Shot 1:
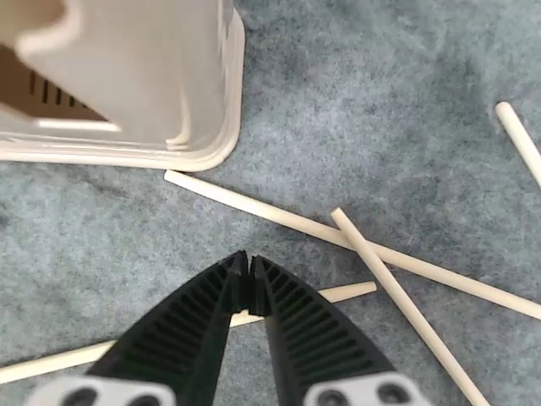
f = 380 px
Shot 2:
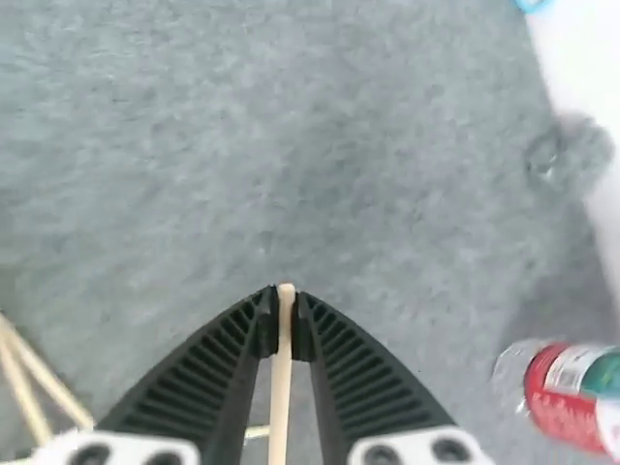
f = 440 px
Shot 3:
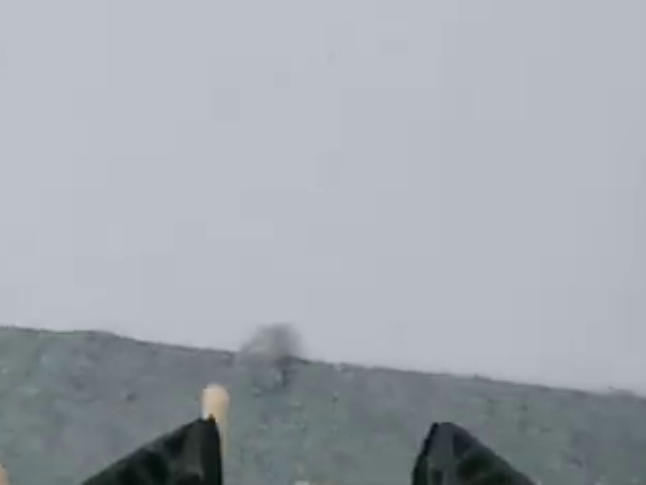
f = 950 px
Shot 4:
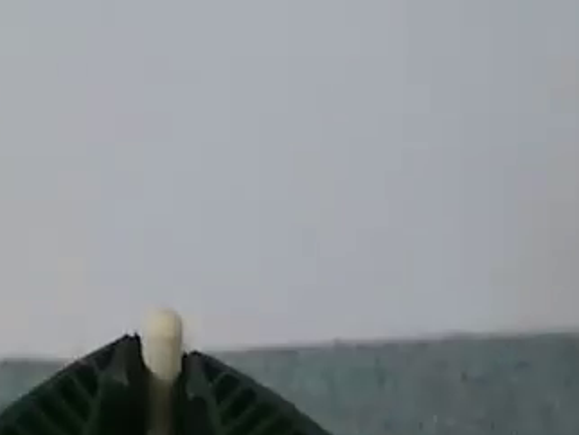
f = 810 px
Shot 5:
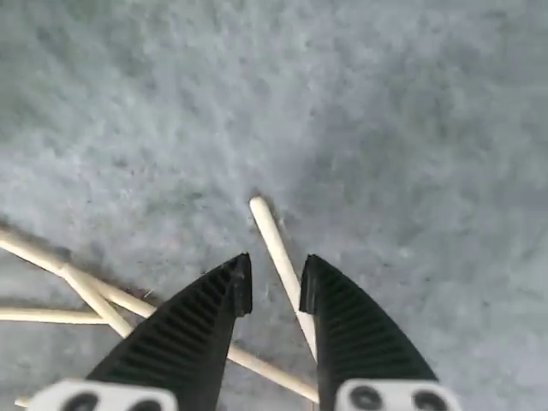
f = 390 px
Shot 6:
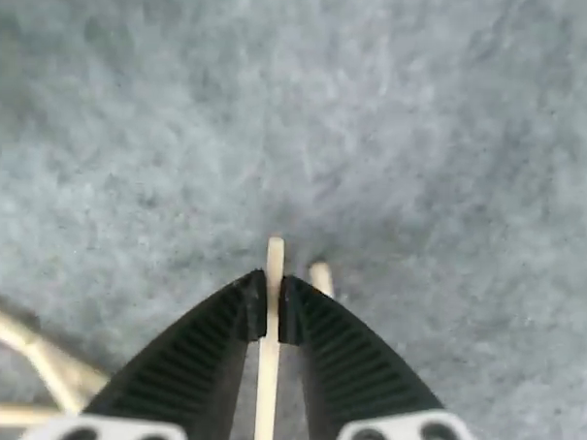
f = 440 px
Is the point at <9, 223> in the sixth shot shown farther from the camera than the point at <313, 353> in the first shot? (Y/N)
Y
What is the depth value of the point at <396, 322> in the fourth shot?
roughly 52.0cm
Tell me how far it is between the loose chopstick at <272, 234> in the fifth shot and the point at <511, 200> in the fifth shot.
roughly 8.4cm
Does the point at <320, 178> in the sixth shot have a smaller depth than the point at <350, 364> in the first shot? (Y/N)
N
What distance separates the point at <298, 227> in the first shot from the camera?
roughly 14.8cm
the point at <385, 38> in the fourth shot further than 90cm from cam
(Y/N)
N
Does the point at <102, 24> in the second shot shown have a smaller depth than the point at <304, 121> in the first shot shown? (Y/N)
N
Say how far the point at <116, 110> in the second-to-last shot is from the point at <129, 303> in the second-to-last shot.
roughly 8.4cm
